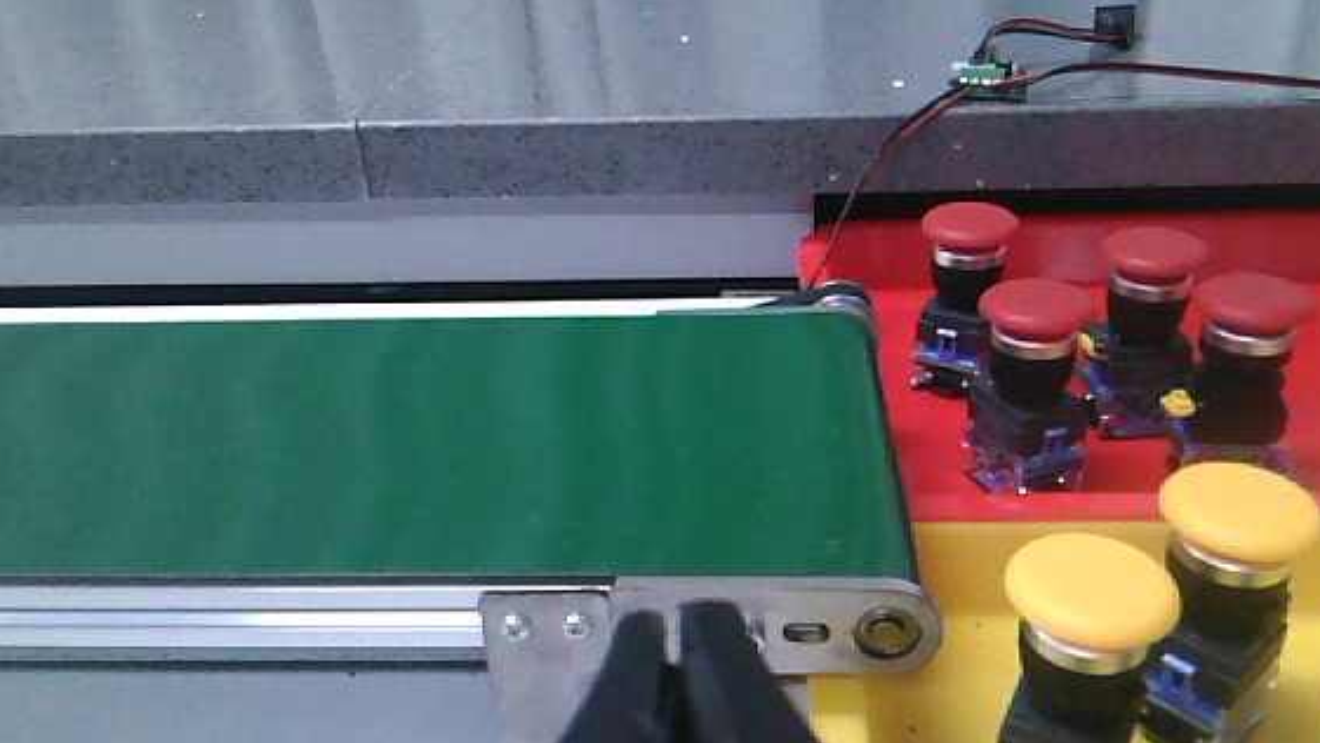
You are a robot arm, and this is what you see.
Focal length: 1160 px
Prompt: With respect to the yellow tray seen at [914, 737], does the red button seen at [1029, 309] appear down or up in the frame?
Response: Up.

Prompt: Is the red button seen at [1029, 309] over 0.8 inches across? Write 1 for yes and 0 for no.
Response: 1

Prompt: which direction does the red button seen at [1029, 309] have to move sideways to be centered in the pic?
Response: Left.

